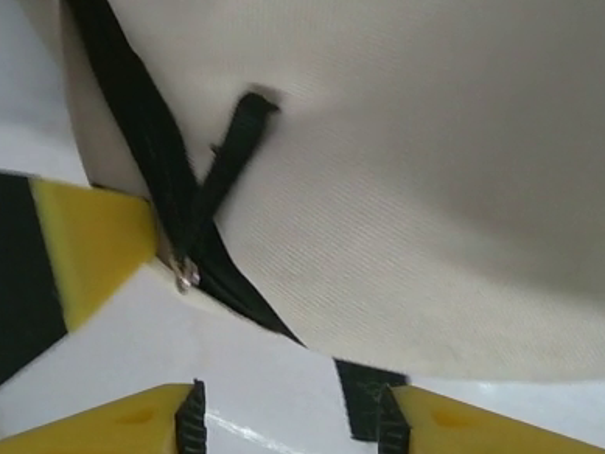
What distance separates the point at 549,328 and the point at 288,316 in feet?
0.19

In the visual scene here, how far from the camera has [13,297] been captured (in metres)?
0.13

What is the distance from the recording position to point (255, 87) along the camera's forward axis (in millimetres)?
134

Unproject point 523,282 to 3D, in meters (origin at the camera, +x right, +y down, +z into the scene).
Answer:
(0.043, 0.011, 0.121)

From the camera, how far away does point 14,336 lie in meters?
0.13

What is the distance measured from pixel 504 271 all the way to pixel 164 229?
88 millimetres

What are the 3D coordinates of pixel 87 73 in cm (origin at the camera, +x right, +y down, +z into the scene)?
(-6.1, -4.3, 16.8)

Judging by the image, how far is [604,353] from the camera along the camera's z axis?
0.394ft

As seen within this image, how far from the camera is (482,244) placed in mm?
122

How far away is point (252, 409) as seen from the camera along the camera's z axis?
24.0 cm

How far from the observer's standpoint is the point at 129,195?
171mm

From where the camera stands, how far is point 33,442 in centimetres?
7.2

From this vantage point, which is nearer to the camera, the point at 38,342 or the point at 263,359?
the point at 38,342

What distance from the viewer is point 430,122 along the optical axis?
12.0 cm

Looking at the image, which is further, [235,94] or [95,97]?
[95,97]

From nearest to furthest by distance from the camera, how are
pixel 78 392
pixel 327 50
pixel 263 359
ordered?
pixel 327 50
pixel 263 359
pixel 78 392

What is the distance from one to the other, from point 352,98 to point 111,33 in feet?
0.24

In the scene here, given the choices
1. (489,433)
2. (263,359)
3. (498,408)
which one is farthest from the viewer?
(263,359)

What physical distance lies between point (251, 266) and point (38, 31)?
146 mm

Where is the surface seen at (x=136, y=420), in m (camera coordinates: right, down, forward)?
(-0.021, 0.025, 0.079)

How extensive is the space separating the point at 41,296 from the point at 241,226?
0.157 feet

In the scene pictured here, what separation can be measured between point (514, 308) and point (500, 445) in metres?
0.06

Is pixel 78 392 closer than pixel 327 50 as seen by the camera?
No
